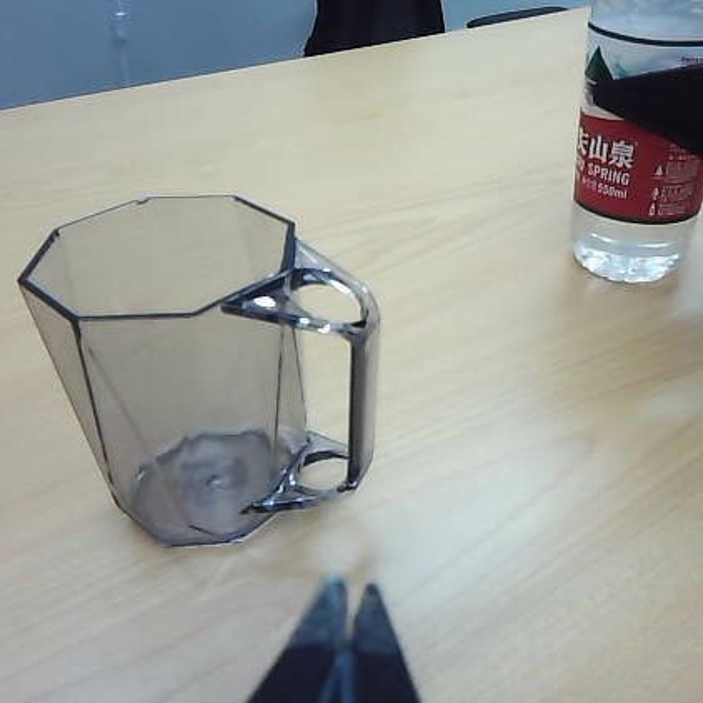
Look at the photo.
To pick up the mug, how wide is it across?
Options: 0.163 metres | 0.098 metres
0.098 metres
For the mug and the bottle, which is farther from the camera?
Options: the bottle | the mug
the bottle
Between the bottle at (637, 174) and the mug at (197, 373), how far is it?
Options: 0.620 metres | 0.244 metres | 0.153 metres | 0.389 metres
0.244 metres
